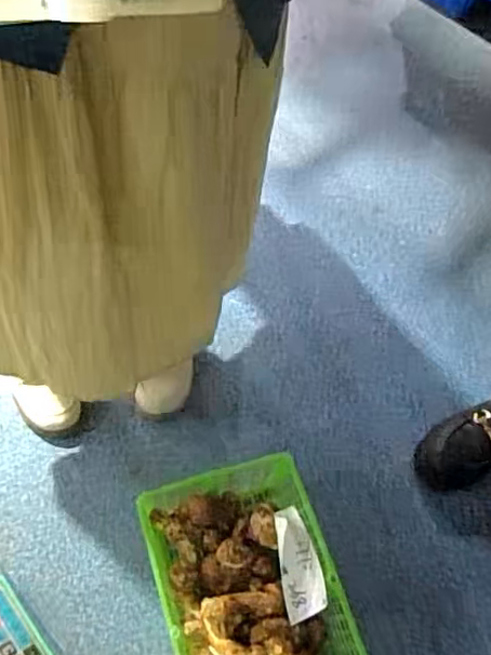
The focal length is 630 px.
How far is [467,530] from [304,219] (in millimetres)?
567

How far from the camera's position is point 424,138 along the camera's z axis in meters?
1.240

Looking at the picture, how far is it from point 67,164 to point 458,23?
1.074m

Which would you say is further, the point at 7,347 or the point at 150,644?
the point at 150,644

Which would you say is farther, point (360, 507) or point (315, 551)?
point (360, 507)

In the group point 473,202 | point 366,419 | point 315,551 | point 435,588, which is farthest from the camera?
point 473,202

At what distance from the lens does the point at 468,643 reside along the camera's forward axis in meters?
0.837

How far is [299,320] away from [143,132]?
522mm

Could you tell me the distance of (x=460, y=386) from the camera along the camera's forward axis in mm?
1008

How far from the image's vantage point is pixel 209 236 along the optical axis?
0.698 m

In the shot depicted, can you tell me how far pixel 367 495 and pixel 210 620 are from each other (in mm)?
305

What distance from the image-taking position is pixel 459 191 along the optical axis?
1.187 meters

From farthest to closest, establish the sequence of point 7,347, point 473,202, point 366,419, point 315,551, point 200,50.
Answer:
point 473,202 > point 366,419 > point 315,551 > point 7,347 > point 200,50

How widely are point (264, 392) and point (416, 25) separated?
868 mm

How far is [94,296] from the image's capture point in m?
0.664

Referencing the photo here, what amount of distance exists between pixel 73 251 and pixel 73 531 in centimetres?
42.9

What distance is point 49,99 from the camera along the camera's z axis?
53.6 centimetres

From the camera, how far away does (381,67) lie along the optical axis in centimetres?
131.7

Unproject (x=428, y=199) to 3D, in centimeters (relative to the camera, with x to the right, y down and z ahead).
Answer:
(33.4, -23.4, 117.8)

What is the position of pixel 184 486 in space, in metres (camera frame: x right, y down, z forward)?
(-0.081, 0.211, 0.818)

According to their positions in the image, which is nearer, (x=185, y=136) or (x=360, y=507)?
(x=185, y=136)

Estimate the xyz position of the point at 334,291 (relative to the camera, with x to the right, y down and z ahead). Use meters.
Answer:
(0.150, -0.061, 1.075)

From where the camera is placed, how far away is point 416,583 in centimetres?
87.0
